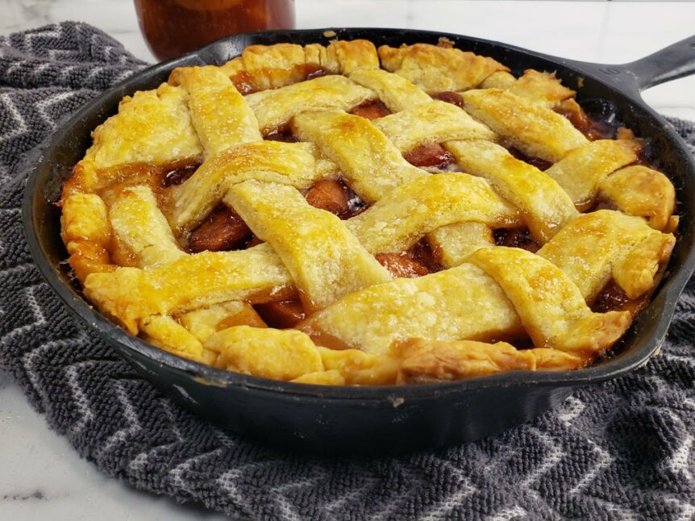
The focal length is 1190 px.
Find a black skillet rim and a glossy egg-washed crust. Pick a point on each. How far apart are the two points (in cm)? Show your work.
Black skillet rim: pixel (363, 393), depth ≈ 41.3 cm
Glossy egg-washed crust: pixel (395, 218), depth ≈ 49.5 cm
Difference across the image ≈ 6.2 cm
Depth difference = 49.5 - 41.3 = 8.2 cm
Total distance = √(difference across the image² + depth difference²) = √(6.2² + 8.2²) = 10.3 cm
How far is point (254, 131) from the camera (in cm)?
54.1
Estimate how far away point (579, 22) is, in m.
0.826
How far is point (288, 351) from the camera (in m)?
0.434
